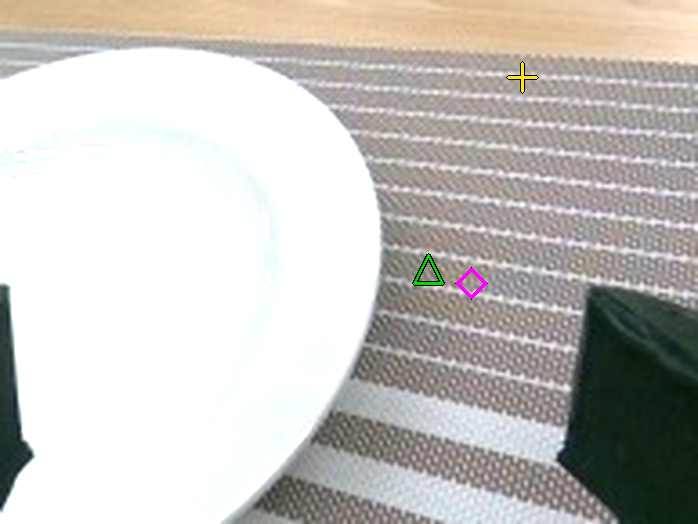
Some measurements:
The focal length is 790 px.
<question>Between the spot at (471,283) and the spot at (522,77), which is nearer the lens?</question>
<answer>The spot at (471,283).</answer>
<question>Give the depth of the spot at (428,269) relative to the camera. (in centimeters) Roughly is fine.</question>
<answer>25 cm.</answer>
